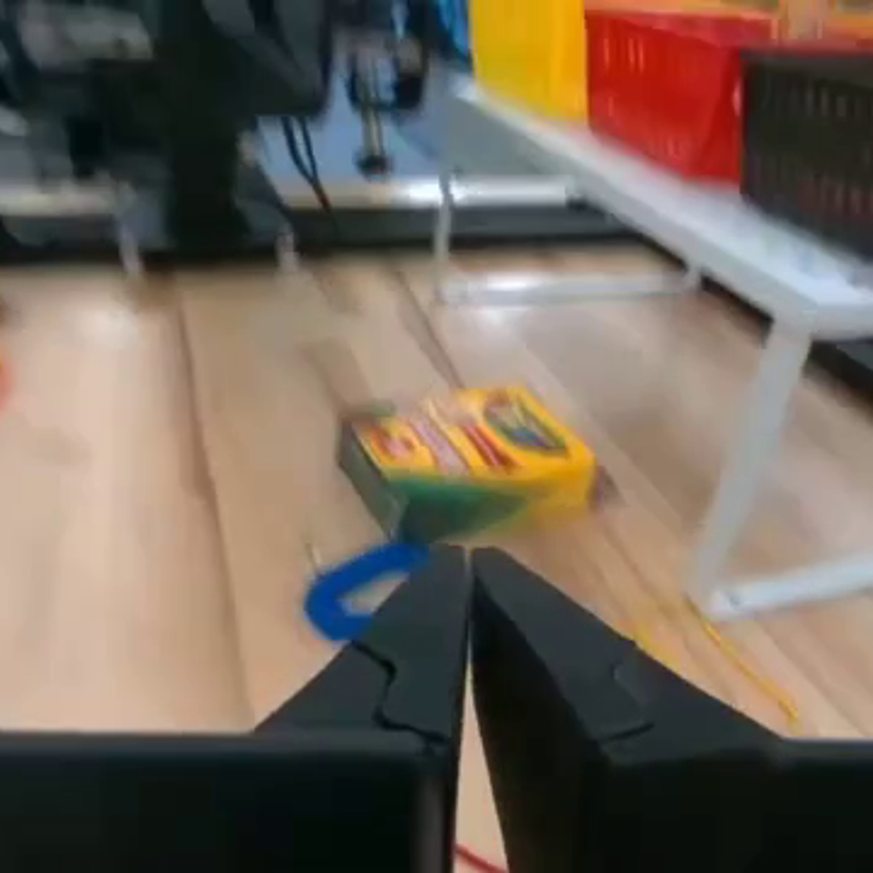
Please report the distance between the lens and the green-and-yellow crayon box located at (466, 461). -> 33.8 cm
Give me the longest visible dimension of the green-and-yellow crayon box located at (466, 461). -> 10.3 cm
